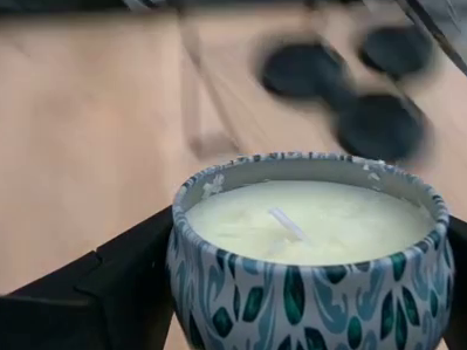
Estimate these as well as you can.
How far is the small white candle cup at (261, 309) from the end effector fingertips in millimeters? It measures 46mm.
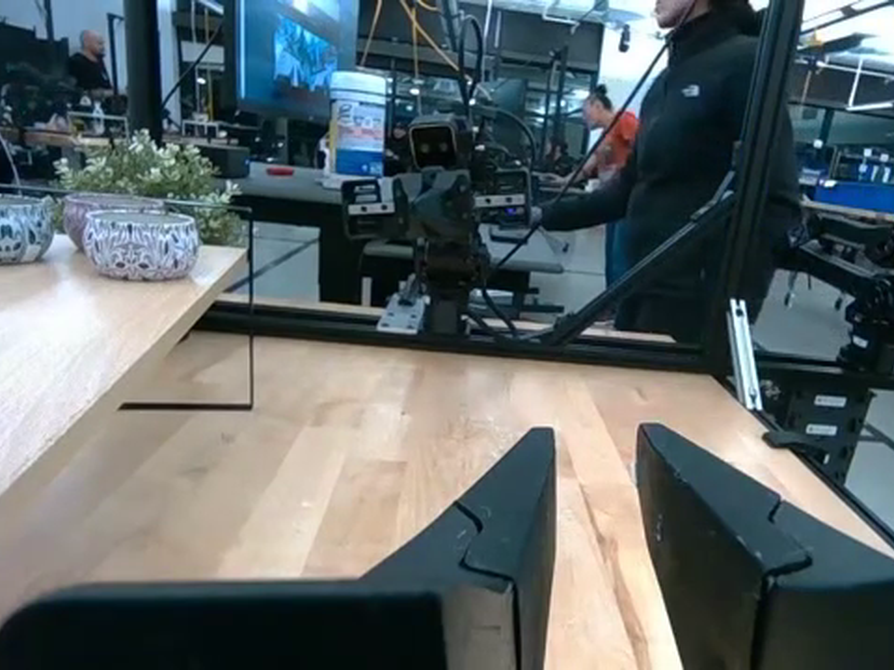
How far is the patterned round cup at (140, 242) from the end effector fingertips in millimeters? It measures 358mm.
